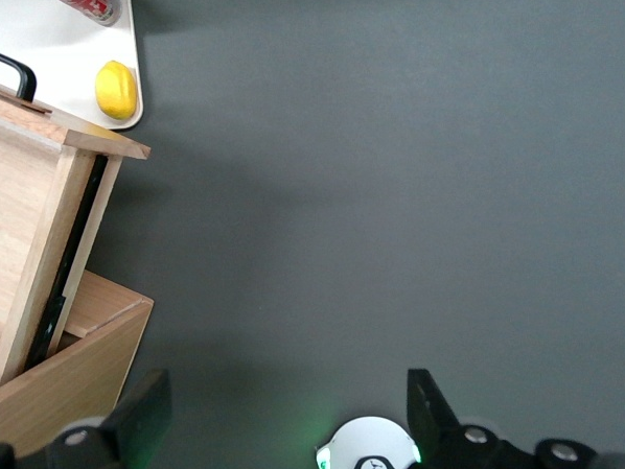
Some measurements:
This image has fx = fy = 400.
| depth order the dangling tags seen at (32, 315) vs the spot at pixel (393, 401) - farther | Not visible |
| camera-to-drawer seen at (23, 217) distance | 448 millimetres |
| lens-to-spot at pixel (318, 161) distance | 628 millimetres |
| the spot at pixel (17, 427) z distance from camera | 417 millimetres |
